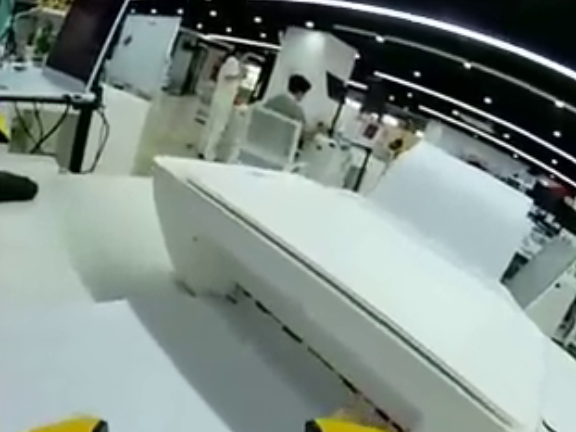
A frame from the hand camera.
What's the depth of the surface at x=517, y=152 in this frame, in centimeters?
497.8
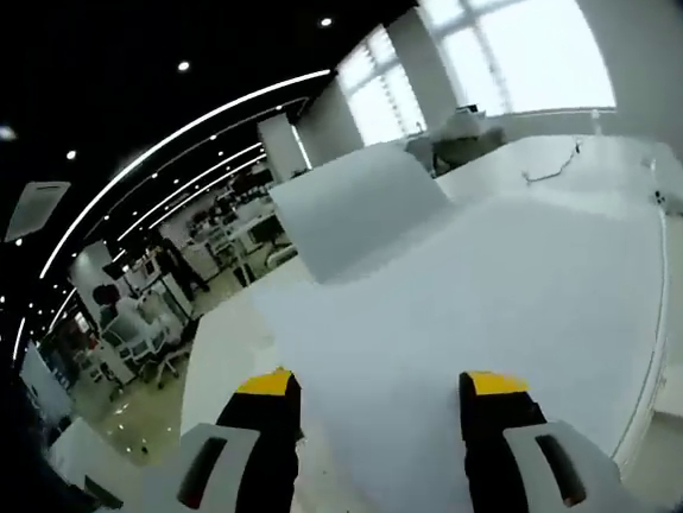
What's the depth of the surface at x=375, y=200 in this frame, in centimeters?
32.9
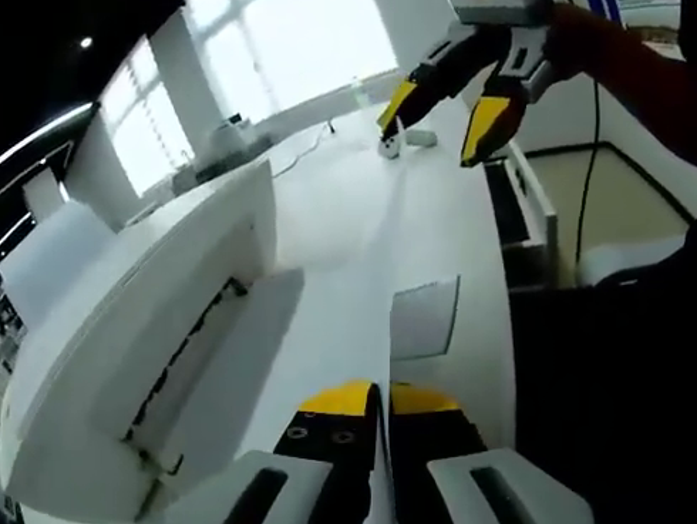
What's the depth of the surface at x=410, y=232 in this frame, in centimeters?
36.1
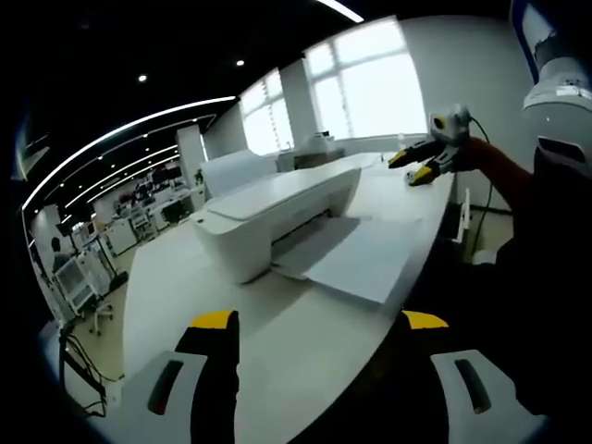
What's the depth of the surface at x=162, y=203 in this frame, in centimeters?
280.7
